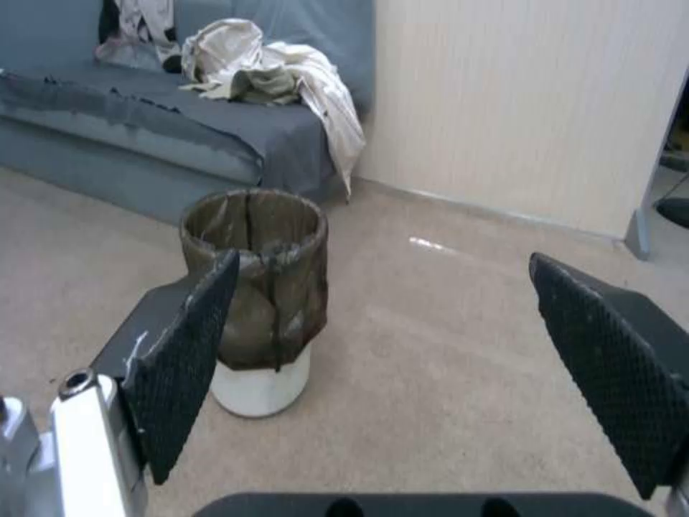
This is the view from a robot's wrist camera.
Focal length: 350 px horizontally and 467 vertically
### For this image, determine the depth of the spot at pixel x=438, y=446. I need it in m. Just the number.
0.594

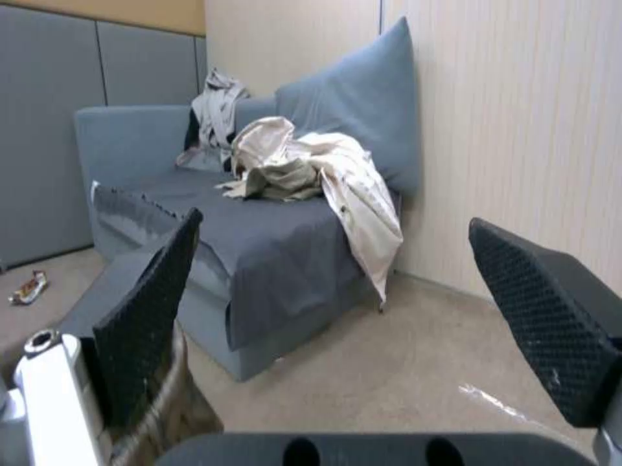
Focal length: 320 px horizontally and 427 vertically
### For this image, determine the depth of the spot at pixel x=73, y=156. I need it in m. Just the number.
1.568

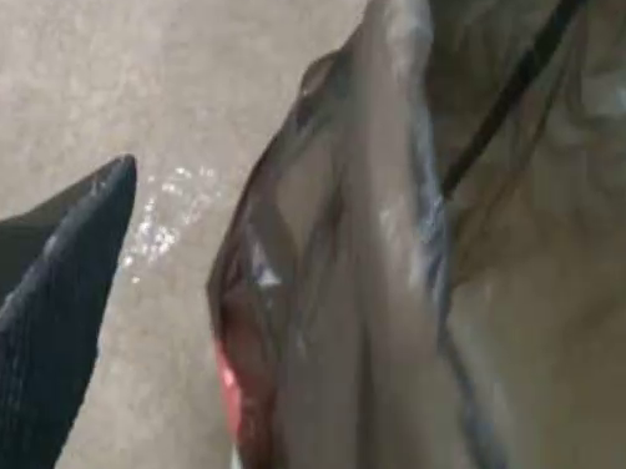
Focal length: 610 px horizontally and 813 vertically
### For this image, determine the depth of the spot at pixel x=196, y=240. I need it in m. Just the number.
0.346

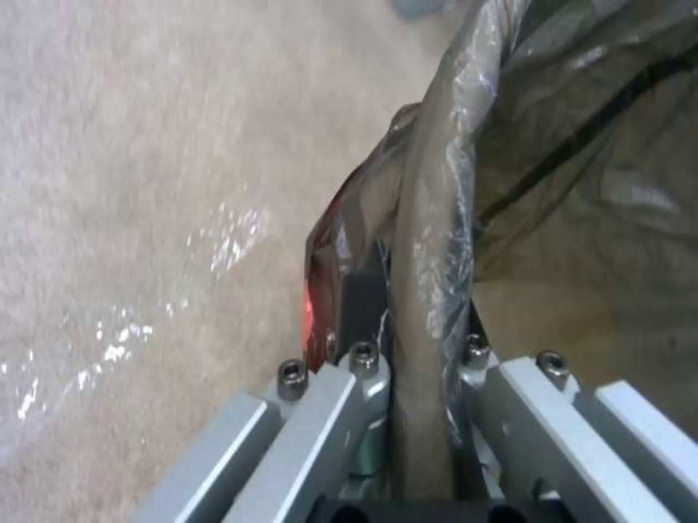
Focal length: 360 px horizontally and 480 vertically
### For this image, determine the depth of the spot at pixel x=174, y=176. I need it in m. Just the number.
0.319

